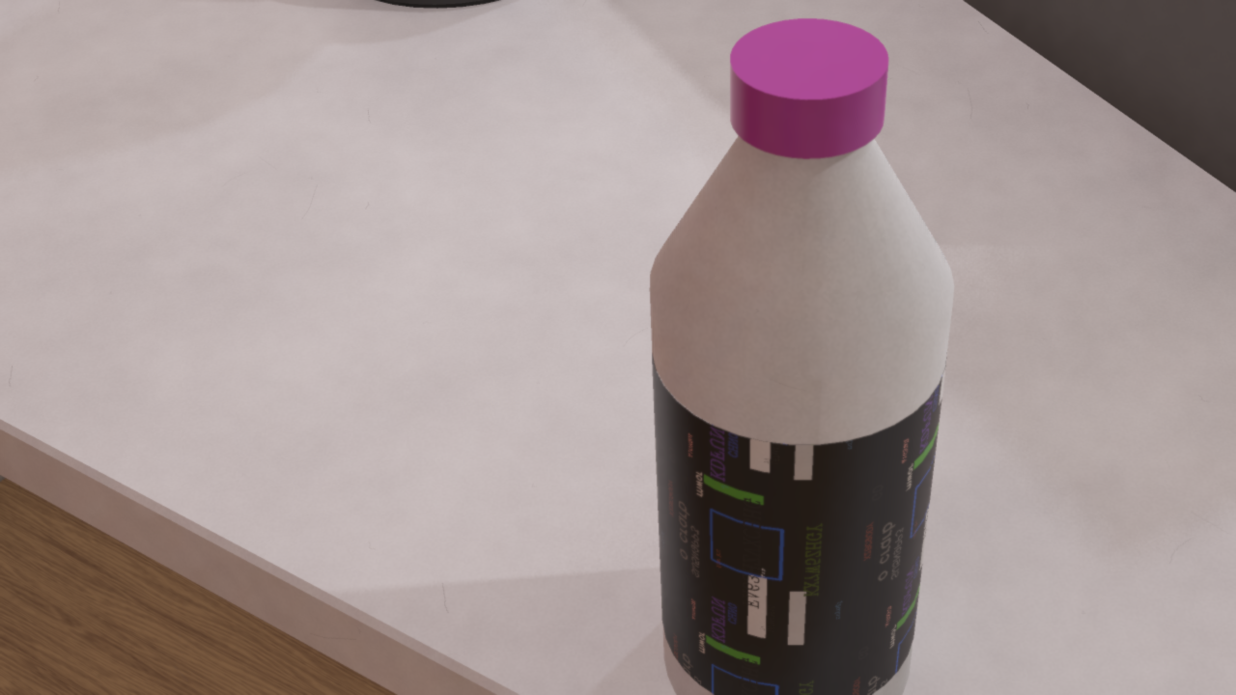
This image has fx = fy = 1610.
The camera depth at the surface at 246,264 is 55.8 centimeters.
The camera depth at the bottle seen at 797,385 is 31.8 centimeters.
The camera depth at the surface at 858,334 is 31.6 centimeters.
The camera depth at the surface at 587,16 is 67.9 centimeters.
The camera depth at the surface at 515,181 is 58.9 centimeters.
The camera depth at the surface at 696,121 is 61.4 centimeters.
The estimated depth of the surface at 990,114 from the camera is 60.9 centimeters.
The camera sees the surface at 1026,29 at a depth of 64.3 centimeters.
